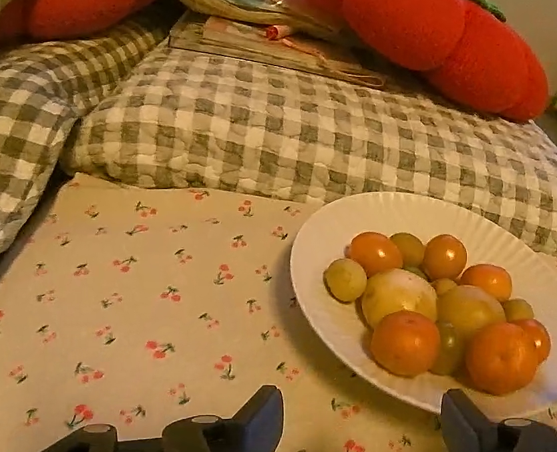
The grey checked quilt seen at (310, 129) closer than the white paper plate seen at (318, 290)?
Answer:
no
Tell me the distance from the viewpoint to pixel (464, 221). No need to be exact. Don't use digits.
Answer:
fifteen inches
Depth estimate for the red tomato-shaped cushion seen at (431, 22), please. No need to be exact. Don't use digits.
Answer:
eighteen inches
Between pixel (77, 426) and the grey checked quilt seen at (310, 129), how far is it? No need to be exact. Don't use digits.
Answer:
twelve inches
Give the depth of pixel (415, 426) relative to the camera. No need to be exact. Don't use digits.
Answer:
eleven inches
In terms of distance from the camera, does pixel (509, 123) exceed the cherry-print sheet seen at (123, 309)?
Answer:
yes
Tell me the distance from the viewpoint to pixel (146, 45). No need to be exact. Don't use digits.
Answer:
twenty-four inches
